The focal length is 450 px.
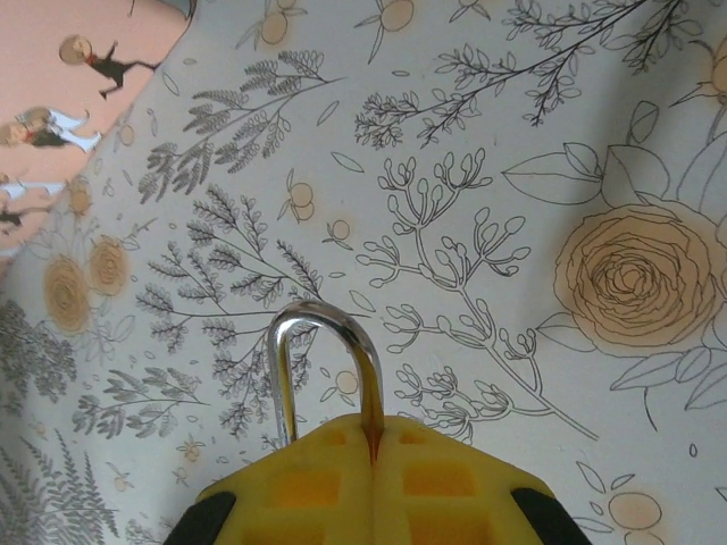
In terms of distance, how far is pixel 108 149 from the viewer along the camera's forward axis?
0.206 meters

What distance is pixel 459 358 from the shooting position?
0.141 metres

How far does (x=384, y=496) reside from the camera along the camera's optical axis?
0.202ft

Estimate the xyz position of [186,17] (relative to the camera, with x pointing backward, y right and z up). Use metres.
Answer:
(-0.170, -0.070, 0.099)

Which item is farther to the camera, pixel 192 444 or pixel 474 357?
pixel 192 444

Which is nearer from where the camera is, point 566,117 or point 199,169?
point 566,117

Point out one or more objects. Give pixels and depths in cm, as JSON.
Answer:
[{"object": "flowered tabletop", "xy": [511, 170], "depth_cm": 12.7}]

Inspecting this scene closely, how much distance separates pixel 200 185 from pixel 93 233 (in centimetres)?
7.8

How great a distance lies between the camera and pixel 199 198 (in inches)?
7.21

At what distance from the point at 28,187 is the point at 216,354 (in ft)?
0.401

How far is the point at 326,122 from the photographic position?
0.152 metres

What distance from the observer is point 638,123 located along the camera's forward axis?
0.112 m

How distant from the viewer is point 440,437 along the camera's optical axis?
0.263ft

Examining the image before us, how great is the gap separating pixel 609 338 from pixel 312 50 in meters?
0.131

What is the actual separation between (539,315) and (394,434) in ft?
0.218

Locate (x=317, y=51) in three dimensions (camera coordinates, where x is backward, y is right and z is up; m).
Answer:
(-0.151, -0.017, 0.076)

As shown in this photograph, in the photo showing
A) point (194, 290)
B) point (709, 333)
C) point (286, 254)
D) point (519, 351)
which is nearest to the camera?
point (709, 333)

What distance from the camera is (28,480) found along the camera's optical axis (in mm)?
276
